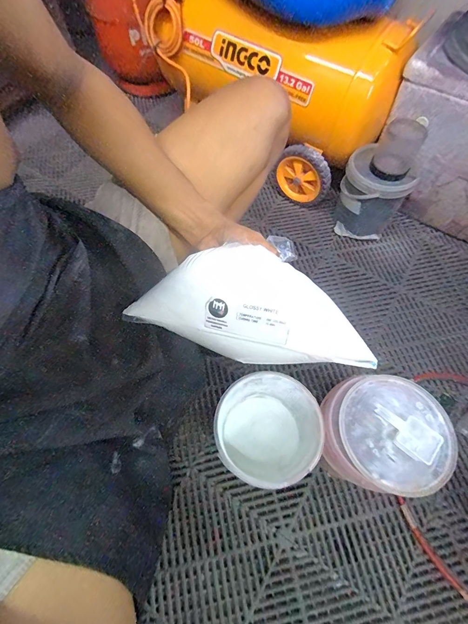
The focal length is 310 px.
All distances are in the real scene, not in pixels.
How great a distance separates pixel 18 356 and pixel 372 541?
0.604m

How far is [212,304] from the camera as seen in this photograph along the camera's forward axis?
0.895ft

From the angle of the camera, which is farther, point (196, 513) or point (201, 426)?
point (201, 426)

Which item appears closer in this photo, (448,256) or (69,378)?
(69,378)

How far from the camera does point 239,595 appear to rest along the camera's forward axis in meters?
0.492

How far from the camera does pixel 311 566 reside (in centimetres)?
50.7

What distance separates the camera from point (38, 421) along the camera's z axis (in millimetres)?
300

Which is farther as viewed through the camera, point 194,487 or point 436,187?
point 436,187

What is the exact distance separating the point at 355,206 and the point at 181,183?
0.511m

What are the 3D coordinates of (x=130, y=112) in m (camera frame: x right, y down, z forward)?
(-0.122, -0.236, 0.365)

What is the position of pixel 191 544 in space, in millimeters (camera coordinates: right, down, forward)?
(-70, 389, 517)

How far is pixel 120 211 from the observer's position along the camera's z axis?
1.369ft

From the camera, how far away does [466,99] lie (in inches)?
23.43

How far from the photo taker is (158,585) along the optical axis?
0.492 metres

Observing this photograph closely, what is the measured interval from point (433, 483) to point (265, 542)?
0.951 feet

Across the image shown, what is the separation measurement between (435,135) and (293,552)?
2.835ft

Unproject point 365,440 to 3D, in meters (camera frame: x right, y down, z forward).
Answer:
(0.181, 0.178, 0.426)

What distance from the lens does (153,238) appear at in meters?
0.429

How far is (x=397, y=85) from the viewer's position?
0.647 metres

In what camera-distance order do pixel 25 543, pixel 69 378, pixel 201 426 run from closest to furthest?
pixel 25 543 → pixel 69 378 → pixel 201 426

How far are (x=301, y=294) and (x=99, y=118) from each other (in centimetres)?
29.1

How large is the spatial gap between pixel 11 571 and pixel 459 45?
40.04 inches

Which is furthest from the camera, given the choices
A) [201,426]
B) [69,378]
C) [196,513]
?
[201,426]
